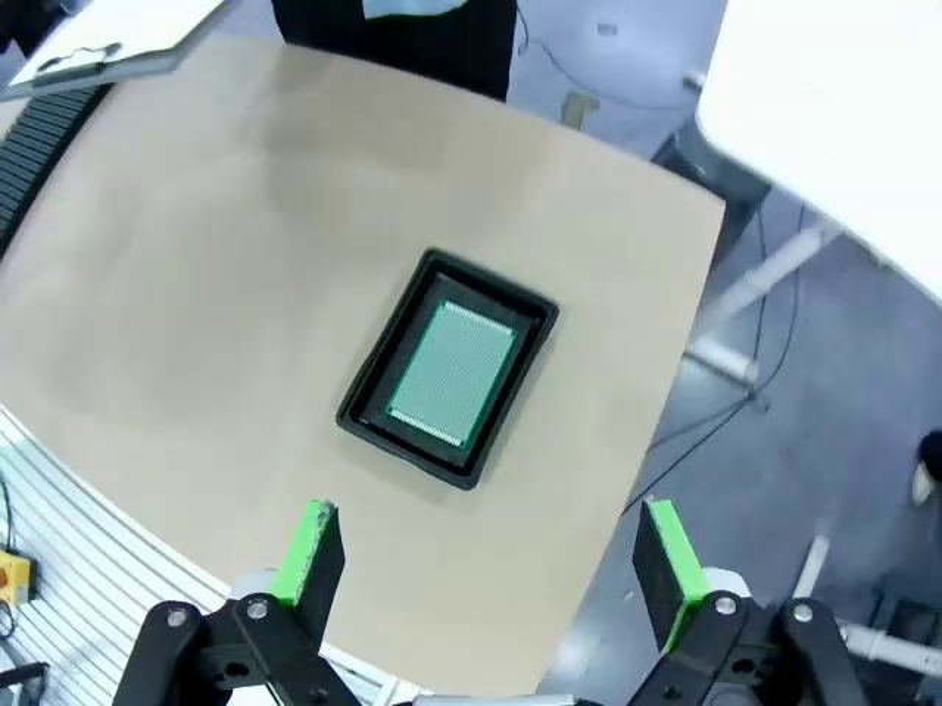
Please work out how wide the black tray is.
about 0.133 m
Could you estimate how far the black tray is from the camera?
about 0.504 m
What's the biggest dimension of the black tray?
about 0.188 m
